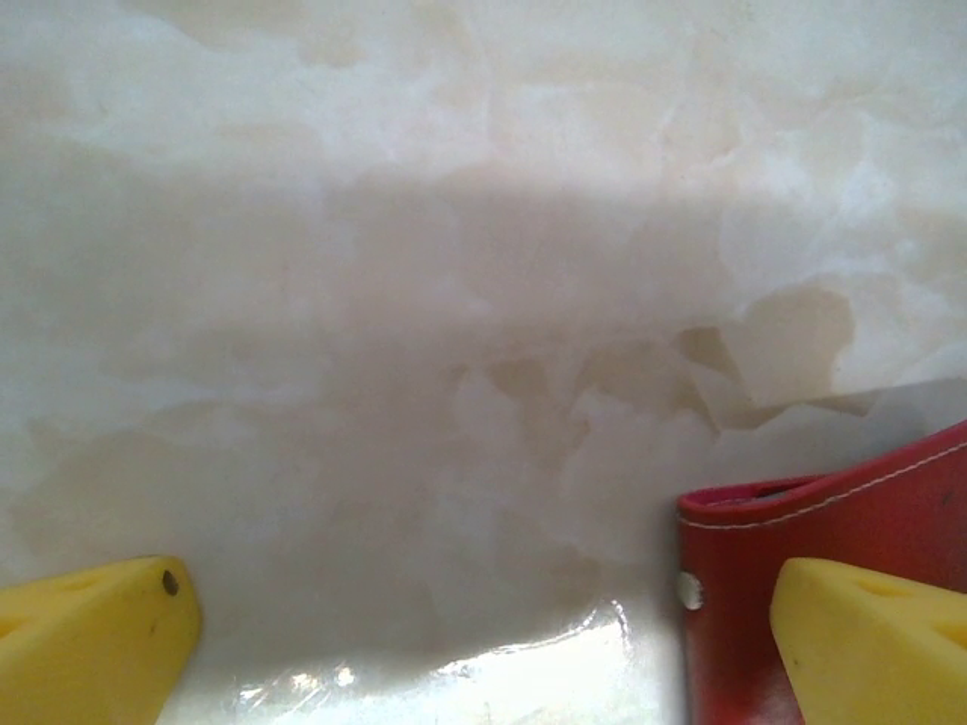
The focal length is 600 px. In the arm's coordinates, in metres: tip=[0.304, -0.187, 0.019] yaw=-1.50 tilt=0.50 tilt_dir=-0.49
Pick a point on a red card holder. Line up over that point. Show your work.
Red card holder: at (887, 514)
Where the gripper would land: (463, 564)
Error right in the image ≈ 0.070 m
Error up in the image ≈ 0.009 m
Image right, in the arm's axes = (cos(yaw), sin(yaw)) = (cos(-1.50), sin(-1.50)) = (0.071, -0.997)
Image up, in the arm's axes = (-sin(yaw), cos(yaw)) = (0.997, 0.071)
Move = error right * image right + error up * image up = 0.070 * (0.071, -0.997) + 0.009 * (0.997, 0.071) = (0.014, -0.069) m
Goal = tip + move = (0.304, -0.187) + (0.014, -0.069) = (0.318, -0.256) m
Distance to move = sqrt(0.014^2 + (-0.069)^2) = 0.070 m
Lined up before moving (within 0.02 m)? 0.070 >= 0.02, so no
